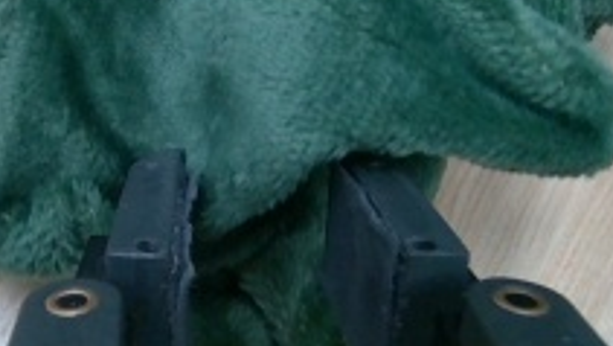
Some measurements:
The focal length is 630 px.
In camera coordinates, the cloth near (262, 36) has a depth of 10.6 cm.
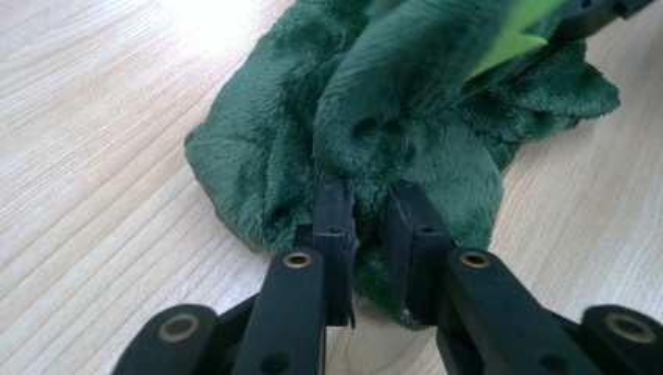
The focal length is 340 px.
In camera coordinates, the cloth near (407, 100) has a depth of 9.2 cm.
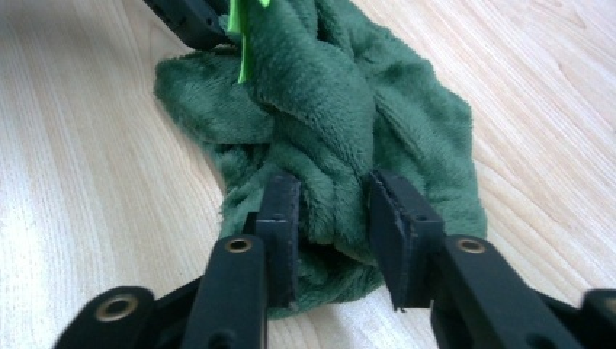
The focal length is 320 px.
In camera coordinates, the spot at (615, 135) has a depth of 19.5 cm.
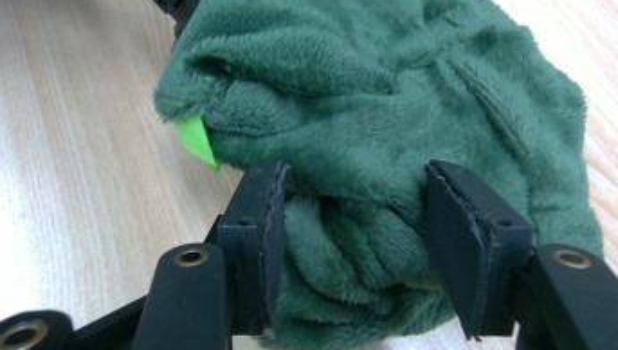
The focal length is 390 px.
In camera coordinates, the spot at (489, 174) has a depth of 11.3 cm.
